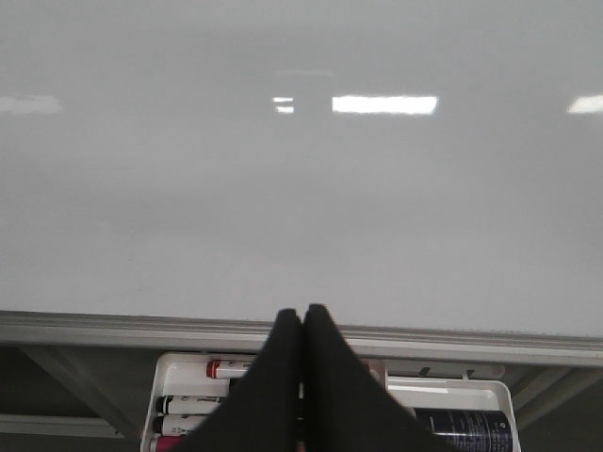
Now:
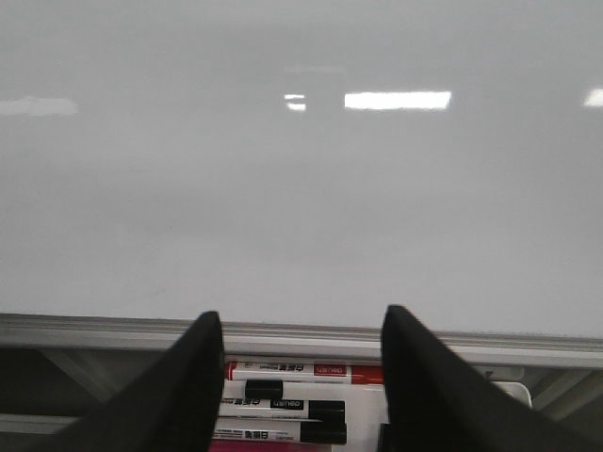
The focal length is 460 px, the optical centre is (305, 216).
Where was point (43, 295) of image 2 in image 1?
[26, 291]
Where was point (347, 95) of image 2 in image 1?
[335, 98]
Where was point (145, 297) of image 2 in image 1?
[130, 294]
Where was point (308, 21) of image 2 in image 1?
[297, 22]
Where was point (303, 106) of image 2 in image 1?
[292, 109]
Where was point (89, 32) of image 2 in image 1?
[76, 27]
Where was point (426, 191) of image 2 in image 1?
[410, 192]
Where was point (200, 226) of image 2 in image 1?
[186, 224]
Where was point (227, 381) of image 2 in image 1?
[212, 380]
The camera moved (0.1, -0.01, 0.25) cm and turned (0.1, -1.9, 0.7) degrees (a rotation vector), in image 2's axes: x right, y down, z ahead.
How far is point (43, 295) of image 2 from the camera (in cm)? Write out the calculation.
Same point in image 1: (26, 291)
Lens distortion: small
With the camera's turn undone = (26, 291) rotated by (-0.1, 1.9, -0.7) degrees = (47, 294)
Shift in x = 47 - 43 = 4 px, too small to triangulate
Estimated depth ≈ 27.5 cm
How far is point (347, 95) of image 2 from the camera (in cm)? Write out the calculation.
Same point in image 1: (335, 98)
Lens distortion: small
With the camera's turn undone = (335, 98) rotated by (-0.1, 1.9, -0.7) degrees = (349, 98)
Shift in y = 98 - 95 = 3 px, too small to triangulate
Estimated depth ≈ 23.1 cm
